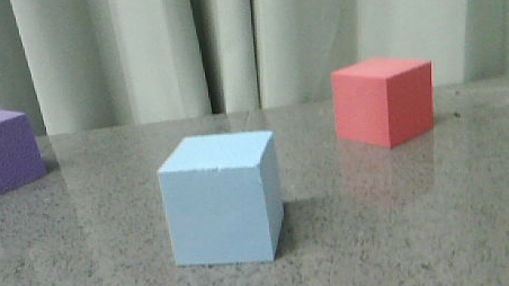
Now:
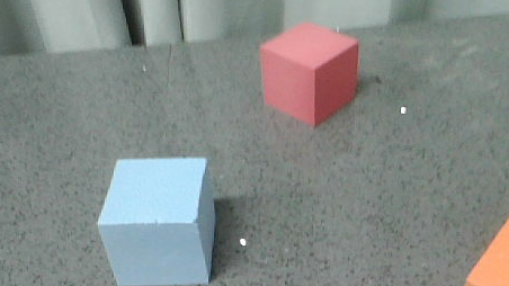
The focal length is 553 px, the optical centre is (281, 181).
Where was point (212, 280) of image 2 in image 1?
[277, 258]
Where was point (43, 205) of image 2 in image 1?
[111, 214]
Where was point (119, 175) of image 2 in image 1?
[184, 147]
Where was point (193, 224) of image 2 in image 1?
[255, 169]
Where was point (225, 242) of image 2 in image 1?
[294, 230]
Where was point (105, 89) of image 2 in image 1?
hidden
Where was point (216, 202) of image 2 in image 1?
[285, 202]
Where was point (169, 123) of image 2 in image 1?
hidden
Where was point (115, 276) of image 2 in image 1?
[173, 251]
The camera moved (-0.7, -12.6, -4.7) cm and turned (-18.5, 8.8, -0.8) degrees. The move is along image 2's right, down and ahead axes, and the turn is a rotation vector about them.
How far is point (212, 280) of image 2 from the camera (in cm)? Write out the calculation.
In image 1: (277, 258)
Lens distortion: small
Without the rotation = (277, 258) rotated by (18.5, -8.8, 0.8) degrees = (190, 77)
Parallax in y = 77 − 280 = -203 px
Pixels from centre = 77 − 181 = -104 px
Depth = (focal length × move down − pixels from centre × move ahead) / parallax = (553 × (-12.6) − (-104) × (-4.7)) / (-203) = (-6967.8 − 488.8) / (-203) = -7456.6 / (-203) = 36.7 cm
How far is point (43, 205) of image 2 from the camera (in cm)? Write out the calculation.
In image 1: (111, 214)
Lens distortion: small
Without the rotation = (111, 214) rotated by (18.5, -8.8, 0.8) degrees = (5, 24)
Parallax in y = 24 − 205 = -181 px
Pixels from centre = 24 − 181 = -157 px
Depth = (focal length × move down − pixels from centre × move ahead) / parallax = (553 × (-12.6) − (-157) × (-4.7)) / (-181) = (-6967.8 − 737.9) / (-181) = -7705.7 / (-181) = 42.6 cm
